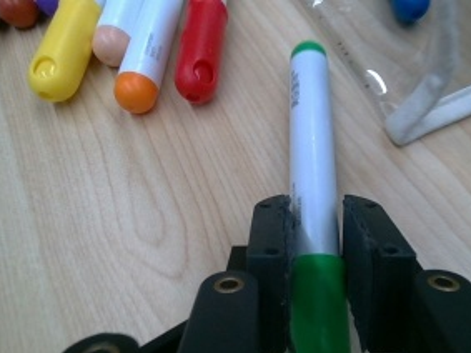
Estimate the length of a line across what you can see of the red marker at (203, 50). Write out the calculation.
Physical size: about 1.5 cm
Edge pixels: (181, 47), (220, 53)
Size in the image = sqrt((220 - 181)^2 + (53 - 47)^2) = 39 px
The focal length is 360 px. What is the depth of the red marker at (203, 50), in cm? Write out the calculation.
Depth = focal length * physical size / size in the image = 360 * 1.5 / 39 = 13.8 cm
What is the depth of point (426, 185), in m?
0.13
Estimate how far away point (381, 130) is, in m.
0.14
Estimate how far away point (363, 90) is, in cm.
14.9
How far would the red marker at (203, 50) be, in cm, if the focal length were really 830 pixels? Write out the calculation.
Depth = focal length * physical size / size in the image = 830 * 1.5 / 39 = 31.9 cm
